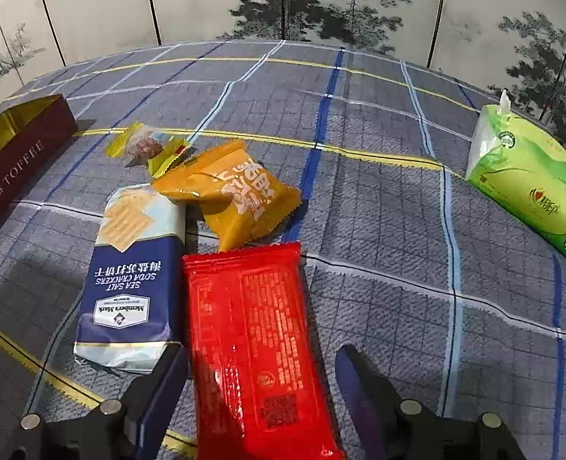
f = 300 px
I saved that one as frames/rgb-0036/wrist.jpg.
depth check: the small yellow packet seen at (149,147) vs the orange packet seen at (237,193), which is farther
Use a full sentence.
Ranking the small yellow packet seen at (149,147) and the orange packet seen at (237,193) by depth, the farther comes out as the small yellow packet.

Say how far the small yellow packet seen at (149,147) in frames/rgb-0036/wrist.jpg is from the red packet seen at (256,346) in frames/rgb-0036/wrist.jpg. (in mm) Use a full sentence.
The vector from the small yellow packet seen at (149,147) in frames/rgb-0036/wrist.jpg to the red packet seen at (256,346) in frames/rgb-0036/wrist.jpg has a length of 165 millimetres.

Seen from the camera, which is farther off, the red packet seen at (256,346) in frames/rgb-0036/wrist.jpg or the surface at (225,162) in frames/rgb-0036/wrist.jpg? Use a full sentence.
Out of the red packet seen at (256,346) in frames/rgb-0036/wrist.jpg and the surface at (225,162) in frames/rgb-0036/wrist.jpg, the one further from the camera is the surface at (225,162) in frames/rgb-0036/wrist.jpg.

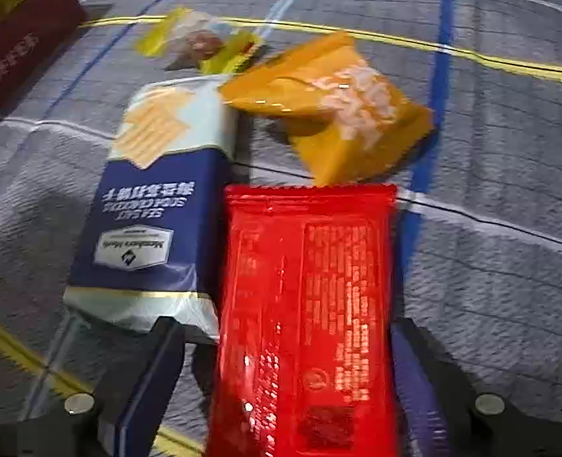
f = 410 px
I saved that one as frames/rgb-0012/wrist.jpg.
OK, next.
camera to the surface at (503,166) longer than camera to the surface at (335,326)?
yes

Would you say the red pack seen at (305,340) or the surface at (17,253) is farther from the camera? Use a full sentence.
Of the red pack seen at (305,340) and the surface at (17,253), the one with the larger depth is the surface at (17,253).

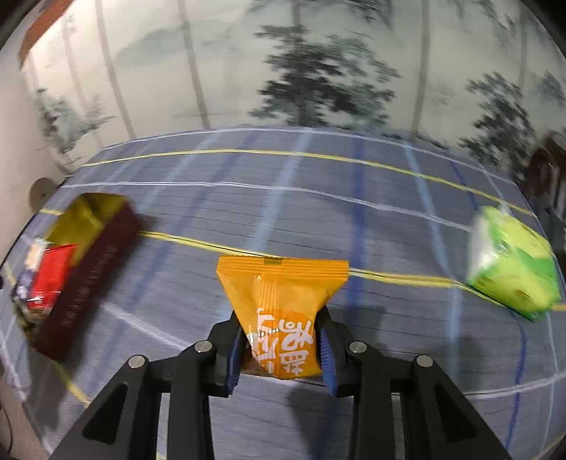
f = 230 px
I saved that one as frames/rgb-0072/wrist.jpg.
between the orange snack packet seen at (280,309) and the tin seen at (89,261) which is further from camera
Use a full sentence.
Checking the orange snack packet seen at (280,309) against the tin seen at (89,261), the farther from the camera turns out to be the tin.

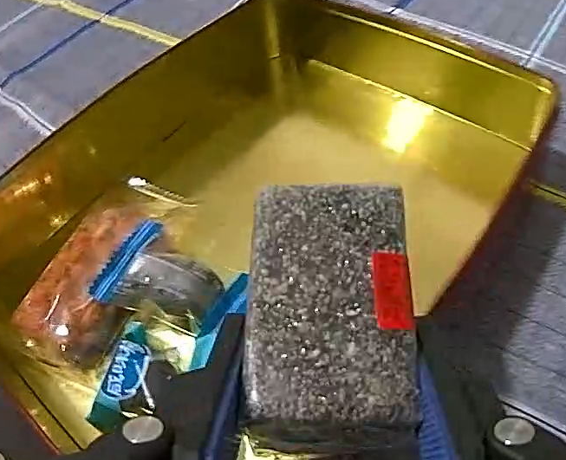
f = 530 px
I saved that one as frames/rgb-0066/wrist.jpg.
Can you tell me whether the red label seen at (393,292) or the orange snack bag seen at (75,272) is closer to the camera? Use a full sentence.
Between the red label seen at (393,292) and the orange snack bag seen at (75,272), the one more in the foreground is the red label.

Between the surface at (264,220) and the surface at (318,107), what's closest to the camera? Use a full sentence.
Of the surface at (318,107) and the surface at (264,220), the one nearer the lens is the surface at (264,220).

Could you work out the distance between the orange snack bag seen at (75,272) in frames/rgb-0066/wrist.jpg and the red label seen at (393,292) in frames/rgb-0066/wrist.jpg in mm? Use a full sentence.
The straight-line distance between the orange snack bag seen at (75,272) in frames/rgb-0066/wrist.jpg and the red label seen at (393,292) in frames/rgb-0066/wrist.jpg is 151 millimetres.

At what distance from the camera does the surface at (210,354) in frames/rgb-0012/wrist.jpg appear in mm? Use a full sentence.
Relative to the camera, the surface at (210,354) in frames/rgb-0012/wrist.jpg sits at a depth of 129 millimetres.

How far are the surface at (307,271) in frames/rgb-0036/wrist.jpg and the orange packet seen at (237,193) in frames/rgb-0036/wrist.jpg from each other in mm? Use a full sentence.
The surface at (307,271) in frames/rgb-0036/wrist.jpg and the orange packet seen at (237,193) in frames/rgb-0036/wrist.jpg are 54 millimetres apart.

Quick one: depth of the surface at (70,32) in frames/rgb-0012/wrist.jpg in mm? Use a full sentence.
The depth at the surface at (70,32) in frames/rgb-0012/wrist.jpg is 264 millimetres.

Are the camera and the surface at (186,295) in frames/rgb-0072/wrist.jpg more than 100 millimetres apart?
yes

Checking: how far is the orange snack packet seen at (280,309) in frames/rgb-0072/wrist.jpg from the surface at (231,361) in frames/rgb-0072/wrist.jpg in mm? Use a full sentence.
The surface at (231,361) in frames/rgb-0072/wrist.jpg lies at a distance from the orange snack packet seen at (280,309) in frames/rgb-0072/wrist.jpg of about 31 millimetres.

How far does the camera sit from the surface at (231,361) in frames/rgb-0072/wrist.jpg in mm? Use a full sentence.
The surface at (231,361) in frames/rgb-0072/wrist.jpg sits 67 millimetres from the camera.

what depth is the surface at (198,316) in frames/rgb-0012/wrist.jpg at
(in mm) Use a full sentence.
The distance from the camera to the surface at (198,316) in frames/rgb-0012/wrist.jpg comes out to 121 millimetres.

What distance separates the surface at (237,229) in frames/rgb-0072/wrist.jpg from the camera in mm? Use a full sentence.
Looking through the camera, the surface at (237,229) in frames/rgb-0072/wrist.jpg is about 249 millimetres away.

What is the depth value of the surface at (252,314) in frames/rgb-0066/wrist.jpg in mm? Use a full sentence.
Relative to the camera, the surface at (252,314) in frames/rgb-0066/wrist.jpg sits at a depth of 108 millimetres.

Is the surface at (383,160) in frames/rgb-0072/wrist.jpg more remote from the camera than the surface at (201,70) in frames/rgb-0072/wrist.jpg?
no

